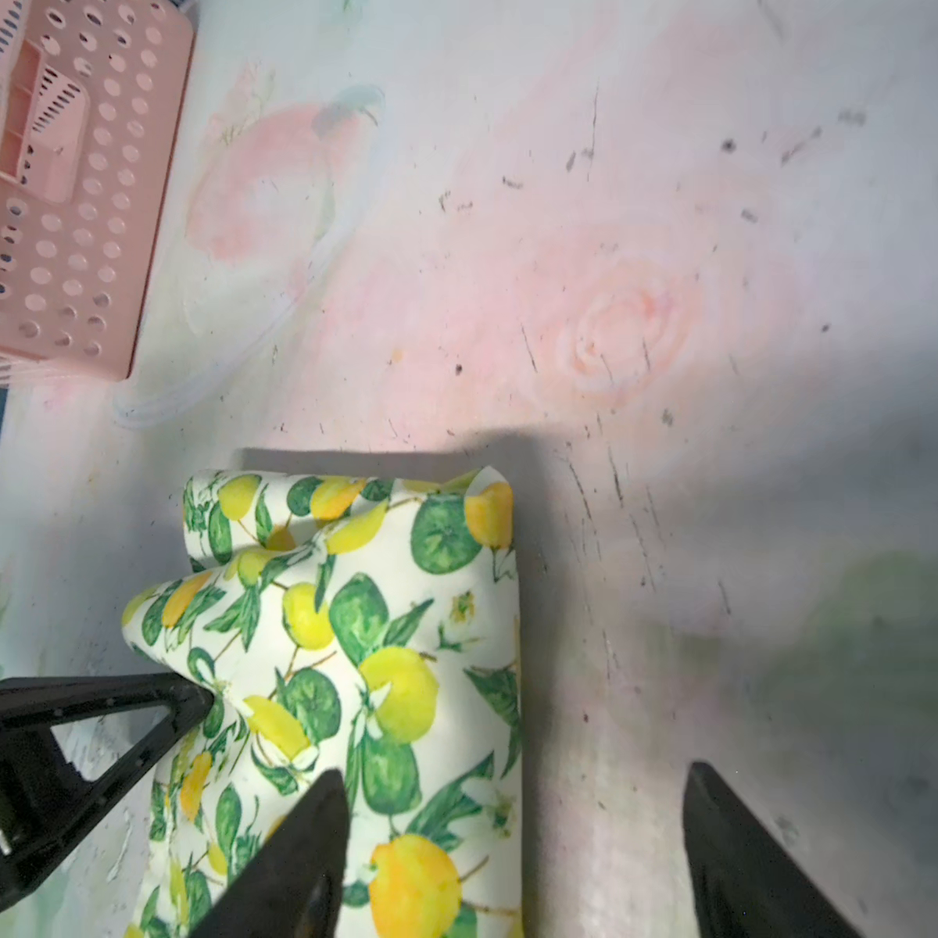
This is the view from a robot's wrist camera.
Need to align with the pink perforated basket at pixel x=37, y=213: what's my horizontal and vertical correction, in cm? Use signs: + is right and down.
[-26.3, -8.4]
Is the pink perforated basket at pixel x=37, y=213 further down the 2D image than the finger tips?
Nope.
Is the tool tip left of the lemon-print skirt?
Nope.
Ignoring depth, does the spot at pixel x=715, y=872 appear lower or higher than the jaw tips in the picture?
Lower.
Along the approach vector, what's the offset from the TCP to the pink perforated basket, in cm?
27.5
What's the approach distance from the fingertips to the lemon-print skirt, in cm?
5.0
